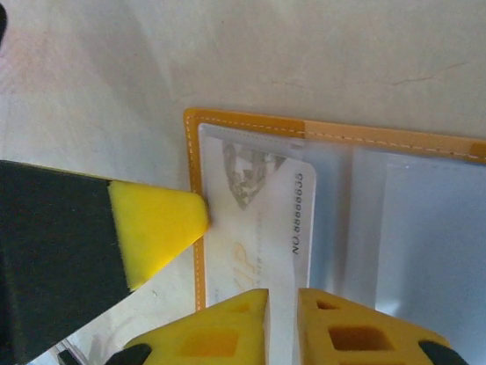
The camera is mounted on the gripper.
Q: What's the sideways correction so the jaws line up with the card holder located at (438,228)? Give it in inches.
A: Right by 1.4 in
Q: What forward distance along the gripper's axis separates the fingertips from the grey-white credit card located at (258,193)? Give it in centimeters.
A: Approx. 3.7 cm
